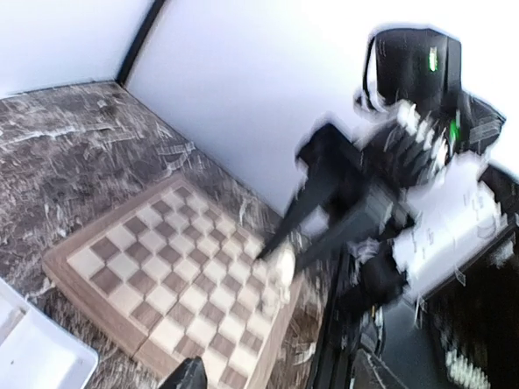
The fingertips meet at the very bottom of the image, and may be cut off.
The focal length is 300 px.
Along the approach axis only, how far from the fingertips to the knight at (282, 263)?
Still 0.096 m.
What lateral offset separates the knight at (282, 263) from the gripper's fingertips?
It comes to 0.003 m to the right.
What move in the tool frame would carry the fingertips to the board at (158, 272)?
The TCP reaches the board at (158, 272) after a tool-frame translation of 0.142 m to the left, 0.117 m down and 0.217 m forward.
